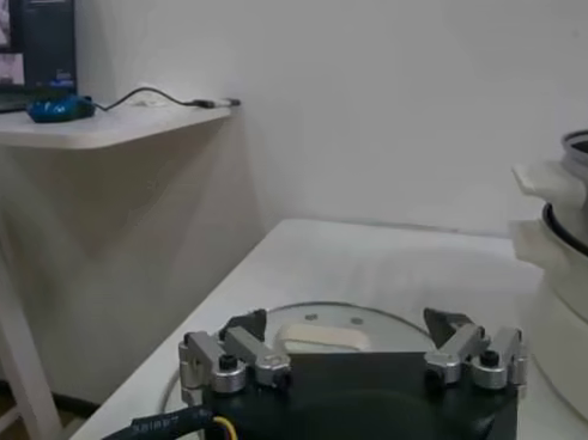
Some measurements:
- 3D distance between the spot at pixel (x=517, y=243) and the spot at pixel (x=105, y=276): 99 cm
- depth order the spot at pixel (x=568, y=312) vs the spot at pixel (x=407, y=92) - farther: The spot at pixel (x=407, y=92)
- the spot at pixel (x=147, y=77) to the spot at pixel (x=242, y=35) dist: 23 cm
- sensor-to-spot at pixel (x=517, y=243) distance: 35 cm
